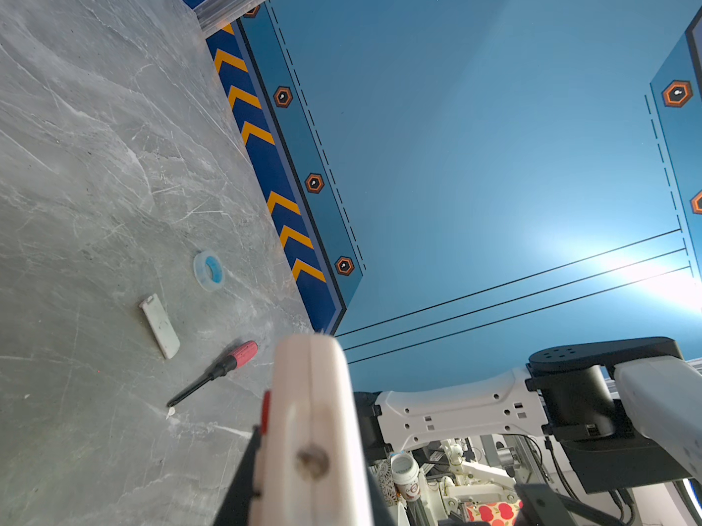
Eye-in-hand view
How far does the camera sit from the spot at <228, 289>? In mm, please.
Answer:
461 millimeters
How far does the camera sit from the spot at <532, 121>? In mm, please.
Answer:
720 millimeters
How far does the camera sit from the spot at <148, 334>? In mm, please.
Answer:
297 millimeters
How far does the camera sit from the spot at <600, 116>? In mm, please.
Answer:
710 millimeters
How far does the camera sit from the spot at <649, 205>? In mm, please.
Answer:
736 millimeters
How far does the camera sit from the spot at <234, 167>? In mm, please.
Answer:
608 millimeters
